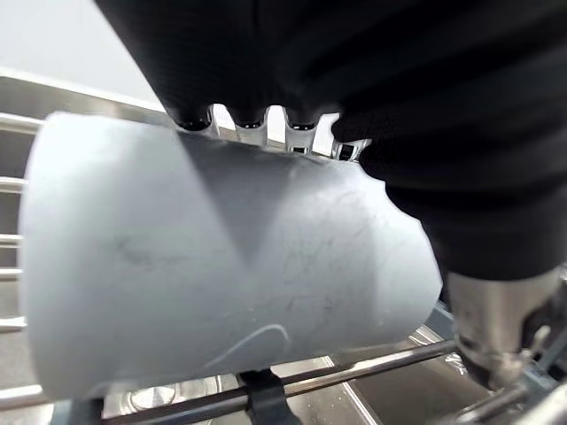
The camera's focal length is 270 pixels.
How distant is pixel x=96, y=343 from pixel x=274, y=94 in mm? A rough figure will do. 80
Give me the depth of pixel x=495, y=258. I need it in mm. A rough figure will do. 64
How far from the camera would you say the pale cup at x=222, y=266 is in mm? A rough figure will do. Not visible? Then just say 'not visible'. 76
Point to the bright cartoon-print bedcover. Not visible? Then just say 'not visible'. not visible
